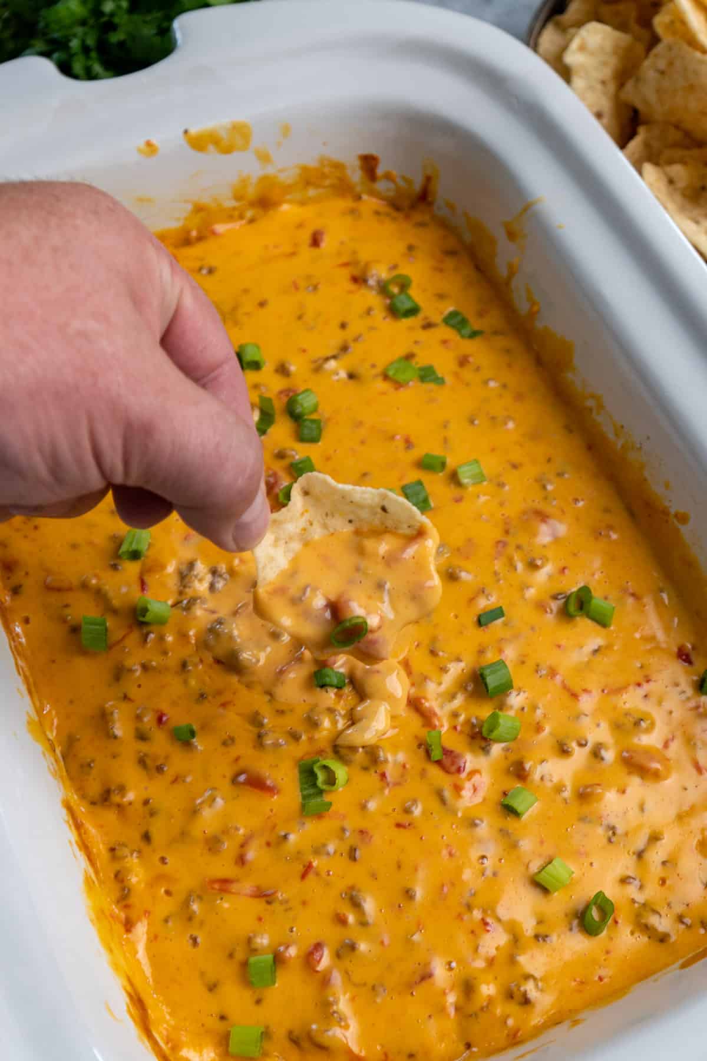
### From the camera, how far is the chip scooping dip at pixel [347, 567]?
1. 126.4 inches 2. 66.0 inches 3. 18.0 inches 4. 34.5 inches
3

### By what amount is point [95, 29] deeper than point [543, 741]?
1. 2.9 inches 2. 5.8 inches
1

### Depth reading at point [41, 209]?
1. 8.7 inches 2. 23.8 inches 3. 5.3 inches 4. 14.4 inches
4

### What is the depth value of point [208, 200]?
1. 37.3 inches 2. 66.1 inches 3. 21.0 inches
3

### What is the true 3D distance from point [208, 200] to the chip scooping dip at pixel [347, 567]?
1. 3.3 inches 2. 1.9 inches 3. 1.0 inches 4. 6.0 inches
4

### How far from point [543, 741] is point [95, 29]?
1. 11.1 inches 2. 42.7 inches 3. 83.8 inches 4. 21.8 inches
1

